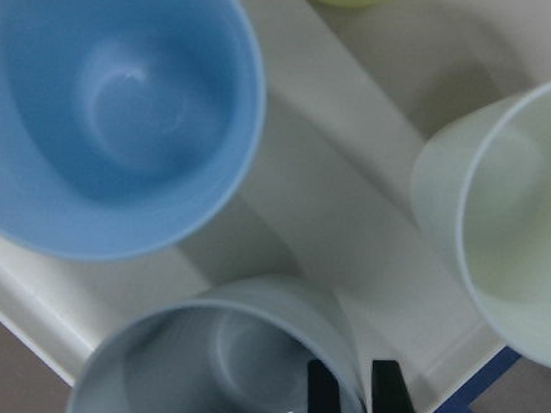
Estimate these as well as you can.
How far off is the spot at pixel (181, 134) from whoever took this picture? 20.7cm.
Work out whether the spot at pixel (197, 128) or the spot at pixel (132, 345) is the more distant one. The spot at pixel (197, 128).
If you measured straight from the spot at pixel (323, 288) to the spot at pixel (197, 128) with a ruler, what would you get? 7.5cm.
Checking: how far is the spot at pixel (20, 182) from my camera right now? 15.3cm.
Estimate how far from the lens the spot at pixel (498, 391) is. 23.3cm.
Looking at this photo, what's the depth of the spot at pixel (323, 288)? 22.1cm.
